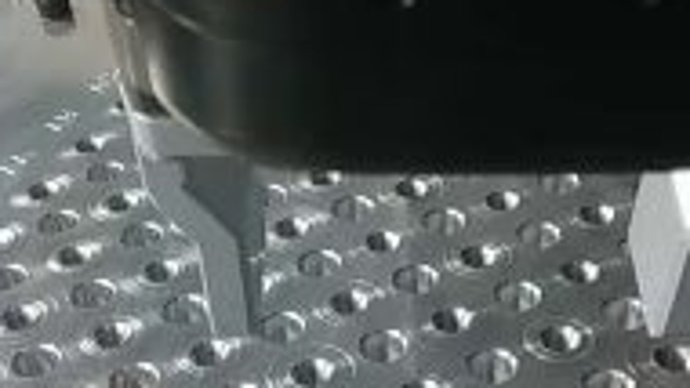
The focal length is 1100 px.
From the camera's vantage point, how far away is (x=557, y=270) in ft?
0.694

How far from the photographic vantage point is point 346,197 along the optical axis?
0.778 ft

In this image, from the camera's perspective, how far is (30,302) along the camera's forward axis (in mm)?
215

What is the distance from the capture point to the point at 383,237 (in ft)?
0.735

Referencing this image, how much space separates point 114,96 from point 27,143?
27mm

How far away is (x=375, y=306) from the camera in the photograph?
207 mm

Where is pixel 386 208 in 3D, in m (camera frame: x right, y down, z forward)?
(0.009, 0.003, 0.233)

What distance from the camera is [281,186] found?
242 mm

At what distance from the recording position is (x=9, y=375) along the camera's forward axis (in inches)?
7.81

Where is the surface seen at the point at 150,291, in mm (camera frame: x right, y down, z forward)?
(-38, 19, 215)

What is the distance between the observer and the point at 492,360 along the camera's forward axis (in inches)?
7.55

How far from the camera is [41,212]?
241 mm

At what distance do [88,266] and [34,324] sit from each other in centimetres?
1.9

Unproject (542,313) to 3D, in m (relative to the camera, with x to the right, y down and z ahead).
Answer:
(0.036, 0.022, 0.201)
